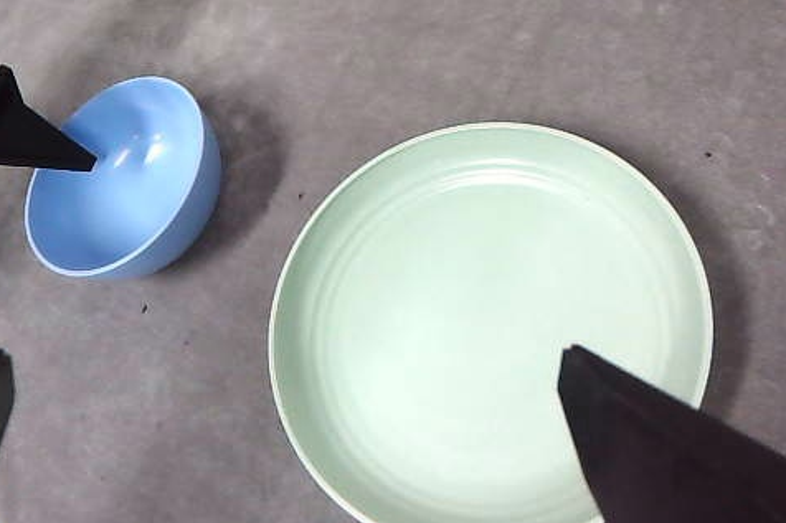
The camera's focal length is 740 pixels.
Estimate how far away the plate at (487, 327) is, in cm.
33.0
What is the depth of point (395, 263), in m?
0.388
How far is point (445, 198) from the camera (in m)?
0.390
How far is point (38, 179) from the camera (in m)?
0.488
